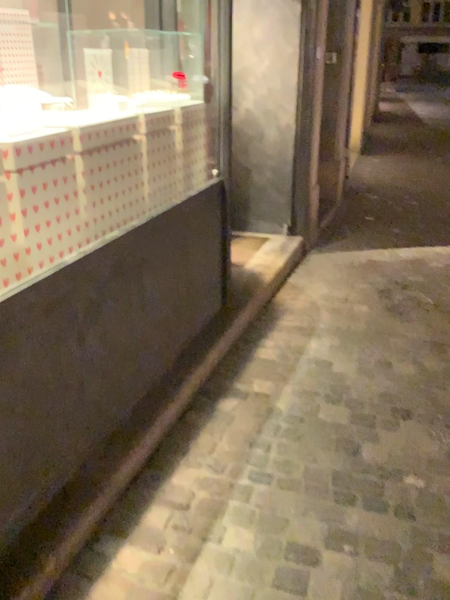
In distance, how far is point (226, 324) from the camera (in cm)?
335

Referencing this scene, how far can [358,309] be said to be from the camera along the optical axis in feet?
12.3

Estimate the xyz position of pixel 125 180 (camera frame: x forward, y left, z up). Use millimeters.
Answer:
(2655, 421, 500)

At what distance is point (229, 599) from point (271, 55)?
3.63m

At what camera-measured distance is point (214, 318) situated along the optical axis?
332 centimetres

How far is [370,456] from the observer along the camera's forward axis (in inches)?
93.4

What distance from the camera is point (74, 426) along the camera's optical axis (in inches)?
81.6

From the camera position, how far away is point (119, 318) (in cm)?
229

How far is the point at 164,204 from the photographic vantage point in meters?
3.00

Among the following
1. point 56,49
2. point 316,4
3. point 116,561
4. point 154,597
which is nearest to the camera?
point 154,597

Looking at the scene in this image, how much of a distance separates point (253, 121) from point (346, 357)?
2.15 m

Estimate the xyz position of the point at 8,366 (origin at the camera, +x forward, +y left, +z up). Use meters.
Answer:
(1.69, 0.57, -0.18)

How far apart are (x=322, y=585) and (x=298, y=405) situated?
3.18 ft

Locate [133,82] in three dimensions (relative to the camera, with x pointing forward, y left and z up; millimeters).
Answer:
(3179, 461, 1104)

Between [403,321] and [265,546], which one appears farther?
[403,321]

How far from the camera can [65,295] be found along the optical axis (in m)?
1.91

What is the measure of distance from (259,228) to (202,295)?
176 cm

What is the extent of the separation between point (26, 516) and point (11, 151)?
3.52 ft

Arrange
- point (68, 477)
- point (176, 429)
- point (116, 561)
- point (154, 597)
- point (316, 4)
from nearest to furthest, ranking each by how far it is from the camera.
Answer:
point (154, 597) → point (116, 561) → point (68, 477) → point (176, 429) → point (316, 4)

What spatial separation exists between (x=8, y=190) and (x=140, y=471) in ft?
3.37

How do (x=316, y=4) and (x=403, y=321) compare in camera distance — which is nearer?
(x=403, y=321)

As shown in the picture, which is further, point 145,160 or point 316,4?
point 316,4

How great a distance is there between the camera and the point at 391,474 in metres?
2.28
